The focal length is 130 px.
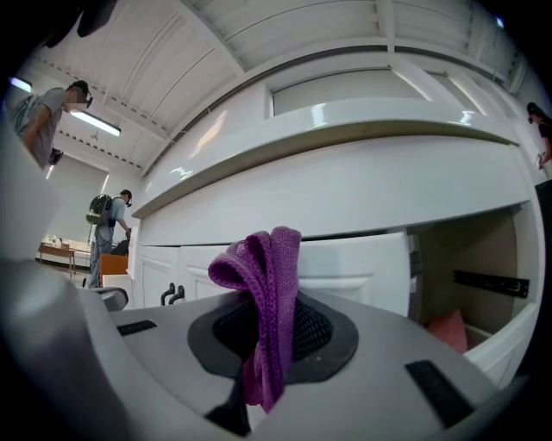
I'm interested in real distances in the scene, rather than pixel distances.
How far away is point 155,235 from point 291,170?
0.34m

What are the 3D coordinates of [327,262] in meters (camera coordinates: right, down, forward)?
(0.042, 0.034, 0.100)

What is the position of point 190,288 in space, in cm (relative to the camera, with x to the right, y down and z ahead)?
(-12.7, 10.0, 16.2)

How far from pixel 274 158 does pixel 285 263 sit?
117 millimetres

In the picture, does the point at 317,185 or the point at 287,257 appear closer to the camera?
the point at 287,257

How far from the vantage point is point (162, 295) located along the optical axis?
16.1 cm

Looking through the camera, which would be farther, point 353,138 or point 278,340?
point 353,138

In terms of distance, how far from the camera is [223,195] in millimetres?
166

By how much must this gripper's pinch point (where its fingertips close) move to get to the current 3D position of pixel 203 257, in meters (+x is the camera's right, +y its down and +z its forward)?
(-0.090, -0.003, 0.052)

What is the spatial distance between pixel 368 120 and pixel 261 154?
116 millimetres

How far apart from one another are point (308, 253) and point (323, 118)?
5.20 inches

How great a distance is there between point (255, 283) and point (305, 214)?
0.07 m

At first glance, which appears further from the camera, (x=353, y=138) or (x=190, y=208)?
(x=190, y=208)

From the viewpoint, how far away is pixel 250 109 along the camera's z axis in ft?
3.60

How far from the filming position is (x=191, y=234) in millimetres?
180

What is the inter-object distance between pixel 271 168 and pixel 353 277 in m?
0.14

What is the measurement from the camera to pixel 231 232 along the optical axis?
14.6cm

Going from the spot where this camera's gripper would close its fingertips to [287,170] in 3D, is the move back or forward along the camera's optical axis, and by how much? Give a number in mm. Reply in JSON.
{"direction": "forward", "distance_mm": 27}

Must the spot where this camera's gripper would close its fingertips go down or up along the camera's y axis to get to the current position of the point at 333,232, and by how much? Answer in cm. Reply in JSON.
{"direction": "up", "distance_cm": 4.4}

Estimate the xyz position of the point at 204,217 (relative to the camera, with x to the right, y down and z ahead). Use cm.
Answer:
(-10.1, -0.5, 17.3)

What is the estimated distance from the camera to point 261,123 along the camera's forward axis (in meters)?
0.14

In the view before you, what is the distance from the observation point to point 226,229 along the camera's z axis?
151 mm

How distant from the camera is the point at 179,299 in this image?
16.5 centimetres

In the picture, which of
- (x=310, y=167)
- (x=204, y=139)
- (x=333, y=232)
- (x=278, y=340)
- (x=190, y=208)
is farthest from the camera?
(x=204, y=139)

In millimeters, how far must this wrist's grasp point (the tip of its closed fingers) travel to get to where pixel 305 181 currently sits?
100

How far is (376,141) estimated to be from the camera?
9.9 centimetres

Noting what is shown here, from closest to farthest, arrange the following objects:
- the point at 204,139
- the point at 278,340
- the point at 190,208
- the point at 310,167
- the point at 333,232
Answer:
the point at 278,340 < the point at 333,232 < the point at 310,167 < the point at 190,208 < the point at 204,139
